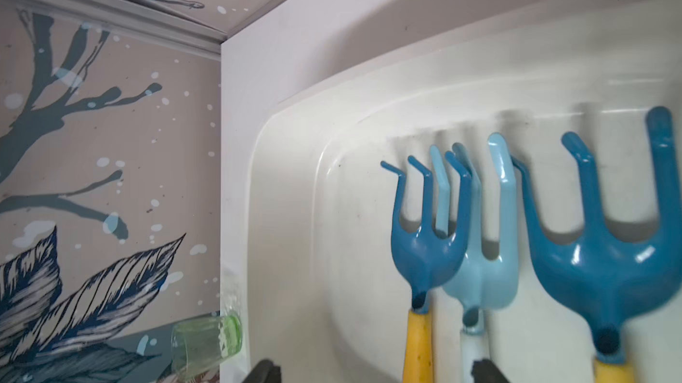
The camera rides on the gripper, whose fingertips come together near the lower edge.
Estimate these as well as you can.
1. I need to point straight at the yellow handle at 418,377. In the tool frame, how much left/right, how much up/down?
Right by 3.3 centimeters; down by 13.3 centimeters.
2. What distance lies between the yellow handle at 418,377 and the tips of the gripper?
About 16.6 centimeters.
